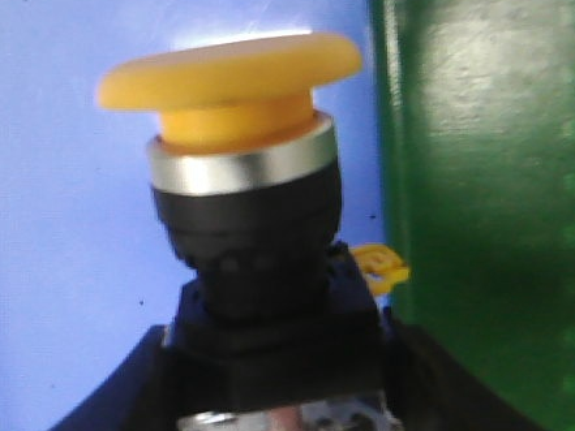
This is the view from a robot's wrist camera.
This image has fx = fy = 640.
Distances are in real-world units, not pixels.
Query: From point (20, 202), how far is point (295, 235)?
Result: about 199 mm
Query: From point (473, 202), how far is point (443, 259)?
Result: about 19 mm
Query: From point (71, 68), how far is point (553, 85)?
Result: about 174 mm
